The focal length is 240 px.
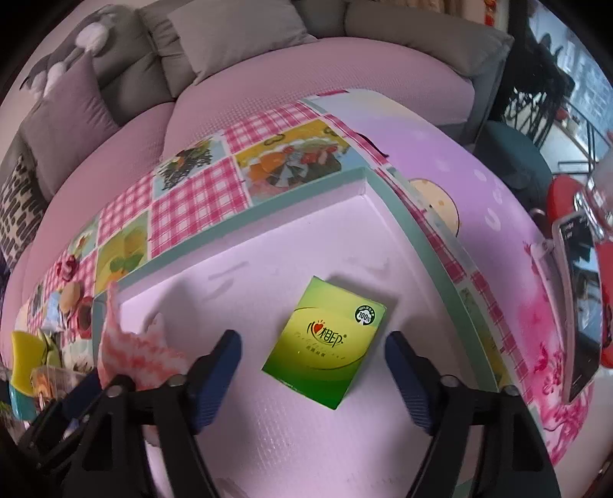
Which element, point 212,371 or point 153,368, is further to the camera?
point 153,368

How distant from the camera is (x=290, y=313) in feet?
0.511

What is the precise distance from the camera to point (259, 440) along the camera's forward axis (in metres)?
0.125

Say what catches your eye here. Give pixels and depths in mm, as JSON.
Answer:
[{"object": "green tissue pack", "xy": [326, 340], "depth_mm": 121}]

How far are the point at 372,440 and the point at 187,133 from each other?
1.714ft

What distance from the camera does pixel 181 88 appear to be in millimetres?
558

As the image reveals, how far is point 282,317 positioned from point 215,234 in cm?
8.1

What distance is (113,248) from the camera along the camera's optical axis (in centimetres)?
23.1

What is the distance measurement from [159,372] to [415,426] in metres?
0.161

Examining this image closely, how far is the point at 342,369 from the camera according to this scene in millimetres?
114

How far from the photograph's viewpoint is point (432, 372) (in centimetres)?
7.5

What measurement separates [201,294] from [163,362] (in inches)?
2.68

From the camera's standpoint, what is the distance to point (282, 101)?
322 millimetres

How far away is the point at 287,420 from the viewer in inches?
5.05

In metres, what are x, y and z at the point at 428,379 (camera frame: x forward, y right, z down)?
(0.071, 0.042, 0.040)

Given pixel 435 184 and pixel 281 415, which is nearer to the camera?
pixel 281 415

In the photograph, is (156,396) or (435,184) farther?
(435,184)

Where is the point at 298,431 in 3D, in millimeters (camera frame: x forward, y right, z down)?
(124, -8, 103)
